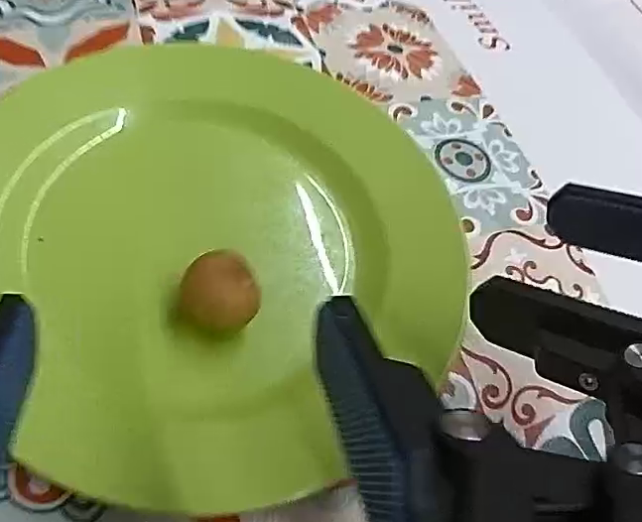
Measured in 3D, the distance from the point at 99,376 to the point at 13,121 is 123 millimetres.
The point at 502,517 and the point at 193,37 sit about 312 millimetres from each other.
The depth at the point at 193,37 is 323 millimetres.
The 3D distance between the point at 368,410 and the point at 139,208 comes to 174 millimetres.
Seen from the camera, the point at 502,517 lies at a depth of 72 millimetres.
Relative to the camera, the point at 139,208 is deeper than the point at 368,410 by 146 millimetres.
The extra depth of the point at 13,121 over the point at 99,376 is 38 millimetres.
